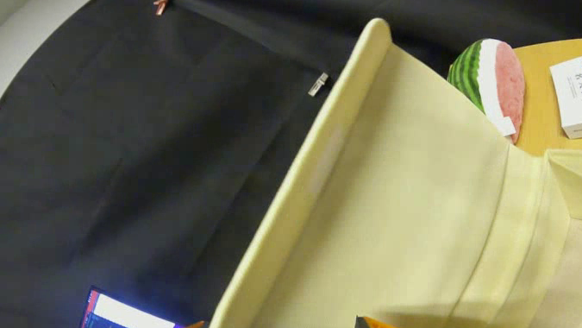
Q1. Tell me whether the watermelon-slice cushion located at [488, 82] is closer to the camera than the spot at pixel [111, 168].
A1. Yes

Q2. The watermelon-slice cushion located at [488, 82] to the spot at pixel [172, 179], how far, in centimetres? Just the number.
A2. 84.1

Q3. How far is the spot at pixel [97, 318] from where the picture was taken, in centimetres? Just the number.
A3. 44.5

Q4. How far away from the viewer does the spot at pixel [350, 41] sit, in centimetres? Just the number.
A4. 84.8

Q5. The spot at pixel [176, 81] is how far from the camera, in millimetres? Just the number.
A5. 866

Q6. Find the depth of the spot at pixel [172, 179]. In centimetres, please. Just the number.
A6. 80.2

